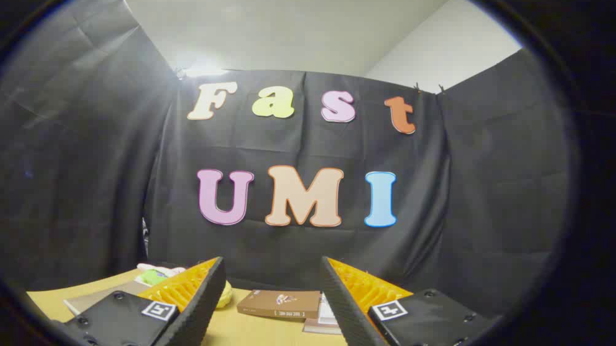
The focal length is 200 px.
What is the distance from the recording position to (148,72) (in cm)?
76.3

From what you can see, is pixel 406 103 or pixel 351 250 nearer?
pixel 351 250

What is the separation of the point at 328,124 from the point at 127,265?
4.591 feet

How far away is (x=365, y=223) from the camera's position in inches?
37.02

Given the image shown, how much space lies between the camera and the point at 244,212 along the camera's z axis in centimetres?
94.8

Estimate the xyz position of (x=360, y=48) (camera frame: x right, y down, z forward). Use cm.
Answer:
(84.7, -210.2, 237.3)

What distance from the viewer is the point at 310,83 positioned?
119.3 centimetres

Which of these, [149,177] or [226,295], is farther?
[149,177]

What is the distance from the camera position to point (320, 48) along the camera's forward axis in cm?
239.3

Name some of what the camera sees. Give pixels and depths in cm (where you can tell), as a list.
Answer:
- pale wooden table (251, 338)
- black cloth wall (78, 187)
- brown book (279, 304): 52.1 cm

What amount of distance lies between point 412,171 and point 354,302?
3.514ft

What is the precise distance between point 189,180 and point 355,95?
1.15 metres

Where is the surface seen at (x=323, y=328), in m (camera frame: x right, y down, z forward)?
(0.068, 0.502, 0.408)

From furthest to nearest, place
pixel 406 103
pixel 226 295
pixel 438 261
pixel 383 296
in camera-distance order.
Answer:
pixel 406 103 > pixel 438 261 > pixel 226 295 > pixel 383 296

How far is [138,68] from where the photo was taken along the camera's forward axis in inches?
26.02

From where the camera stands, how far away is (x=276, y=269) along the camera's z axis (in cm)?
86.9

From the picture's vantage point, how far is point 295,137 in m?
1.06

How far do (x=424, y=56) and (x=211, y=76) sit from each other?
6.686 ft
